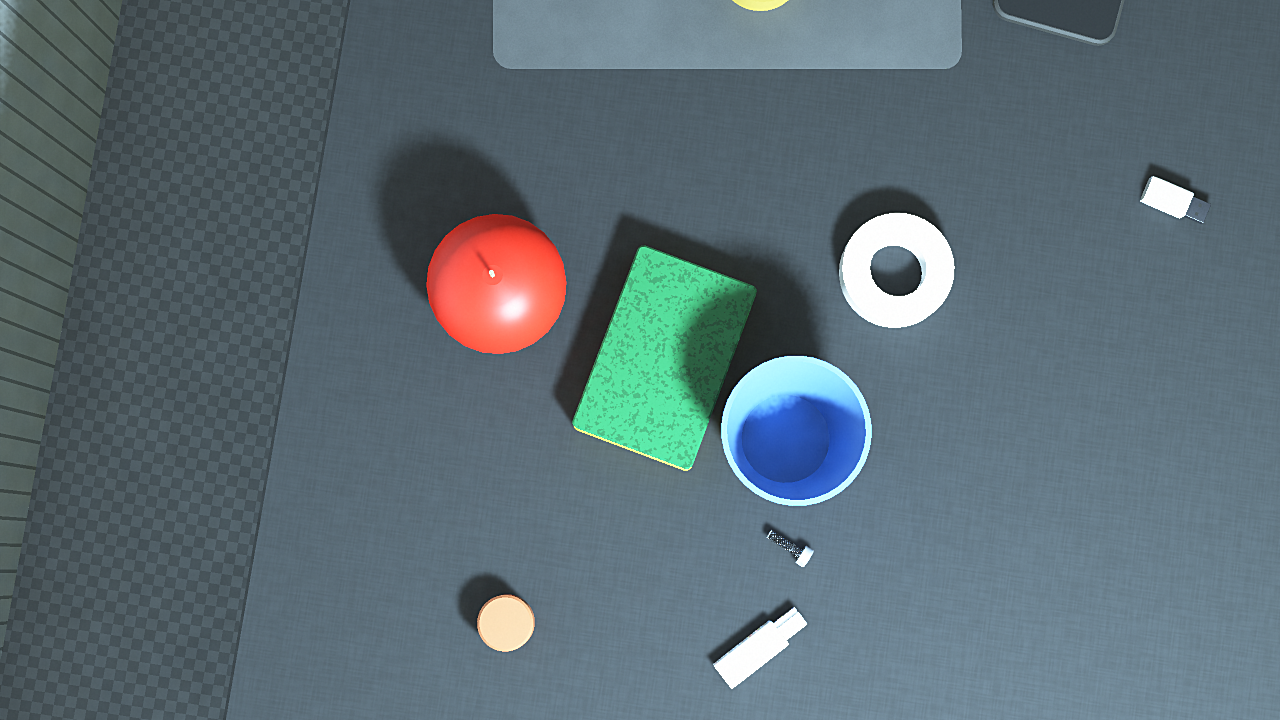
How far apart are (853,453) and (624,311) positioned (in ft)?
0.499

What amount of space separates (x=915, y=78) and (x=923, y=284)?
0.408ft

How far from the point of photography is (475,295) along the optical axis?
1.090 meters

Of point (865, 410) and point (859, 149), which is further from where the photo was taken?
point (859, 149)

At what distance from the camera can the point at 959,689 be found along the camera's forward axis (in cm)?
114.0

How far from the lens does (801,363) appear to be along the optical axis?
1.083m

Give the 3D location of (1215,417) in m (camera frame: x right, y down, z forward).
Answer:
(0.328, 0.033, 1.156)

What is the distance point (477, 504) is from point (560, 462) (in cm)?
5.3

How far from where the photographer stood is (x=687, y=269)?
113.8 centimetres

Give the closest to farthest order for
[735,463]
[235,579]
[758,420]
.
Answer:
[735,463]
[758,420]
[235,579]

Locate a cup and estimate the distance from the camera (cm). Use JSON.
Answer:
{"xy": [796, 430], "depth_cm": 115.0}

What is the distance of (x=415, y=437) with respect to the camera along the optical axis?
115.2cm

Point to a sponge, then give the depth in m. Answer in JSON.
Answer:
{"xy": [664, 357], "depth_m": 1.133}

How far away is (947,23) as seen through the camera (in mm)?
1177

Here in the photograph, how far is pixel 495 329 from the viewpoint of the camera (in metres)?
1.097

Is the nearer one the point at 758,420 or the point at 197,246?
the point at 758,420

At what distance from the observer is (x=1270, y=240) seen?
3.827 feet

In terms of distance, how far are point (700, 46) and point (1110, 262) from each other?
0.267m

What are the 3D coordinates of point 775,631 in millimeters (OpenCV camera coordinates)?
(75, 151, 1131)
